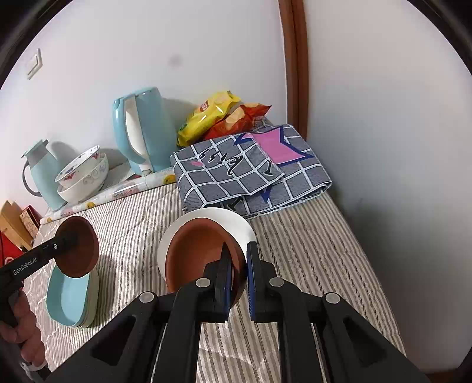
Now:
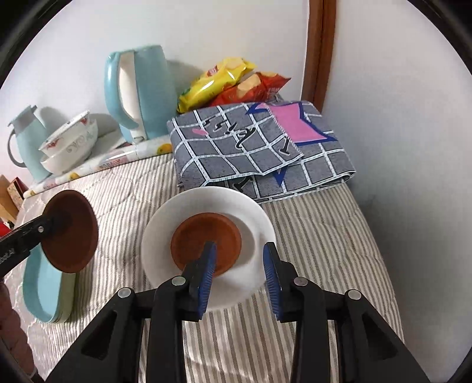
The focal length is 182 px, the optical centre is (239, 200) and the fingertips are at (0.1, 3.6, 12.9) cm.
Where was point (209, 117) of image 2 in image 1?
[203, 150]
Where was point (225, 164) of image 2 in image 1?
[218, 189]
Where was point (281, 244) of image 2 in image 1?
[269, 251]
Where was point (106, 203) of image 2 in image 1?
[123, 227]
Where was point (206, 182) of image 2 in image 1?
[203, 204]
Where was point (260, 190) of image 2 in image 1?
[250, 207]
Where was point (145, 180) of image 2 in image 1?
[155, 206]
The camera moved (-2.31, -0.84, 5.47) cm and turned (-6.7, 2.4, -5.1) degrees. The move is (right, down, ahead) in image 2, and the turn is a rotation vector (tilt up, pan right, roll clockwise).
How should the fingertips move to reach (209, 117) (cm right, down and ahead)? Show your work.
Same point in image 1: (203, 150)
Lens distortion: too large to triangulate
Estimated depth ~ 27.0 cm
Right of the camera ~ -5.0 cm
Down from the camera ~ -13.6 cm
Offset = (right, down, depth) - fingertips = (-5.0, -13.6, 27.0) - (0.1, 3.6, 12.9) = (-5.1, -17.2, 14.1) cm
Between the fingers? no
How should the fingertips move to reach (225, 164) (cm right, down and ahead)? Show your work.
Same point in image 1: (218, 189)
Lens distortion: small
Without the rotation = (218, 189) rotated by (6.7, -2.4, 5.1) degrees = (212, 165)
Shift in x = 212 - 225 = -13 px
Pixels from centre = 212 - 239 = -27 px
Depth = (focal length * move right - pixels from centre * move ahead) / shift = (182 * (-2.31) - (-27) * 5.47) / (-13) = (-420.42 - (-147.69)) / (-13) = -272.73 / (-13) = 21.0 cm
Right of the camera ~ -1.7 cm
Down from the camera ~ -4.3 cm
Offset = (right, down, depth) - fingertips = (-1.7, -4.3, 21.0) - (0.1, 3.6, 12.9) = (-1.8, -7.9, 8.1) cm
Between the fingers? no
